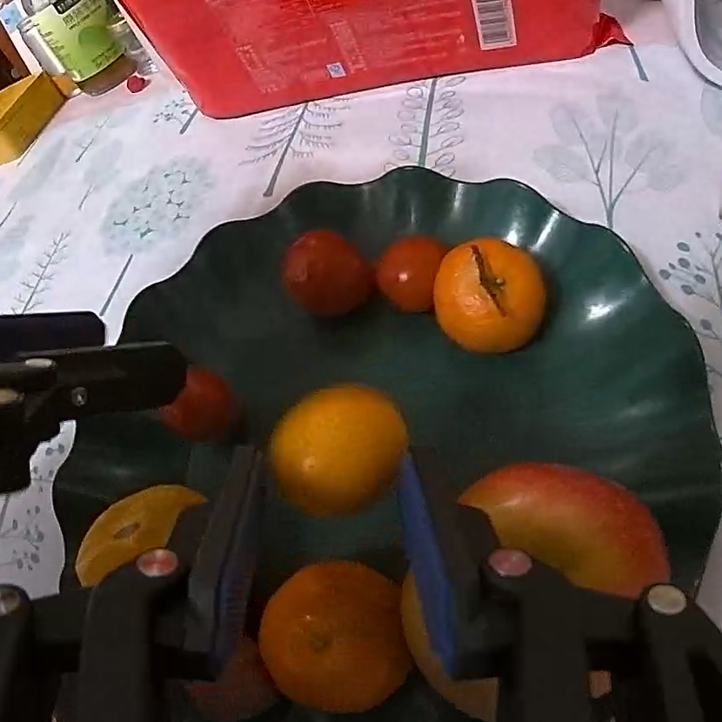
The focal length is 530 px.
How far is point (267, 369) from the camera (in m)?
0.217
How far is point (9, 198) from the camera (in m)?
0.426
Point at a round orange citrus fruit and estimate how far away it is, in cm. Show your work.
Position in the image: (337, 449)
Endpoints: (275, 482), (402, 418)
Span in the image = √((402 − 275)² + (482 − 418)²) = 142 px
True span ≈ 3.2 cm
Distance from the camera = focal length × true span / span in the image = 530 × 3.2 / 142 = 11.9 cm
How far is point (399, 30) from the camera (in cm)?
27.0
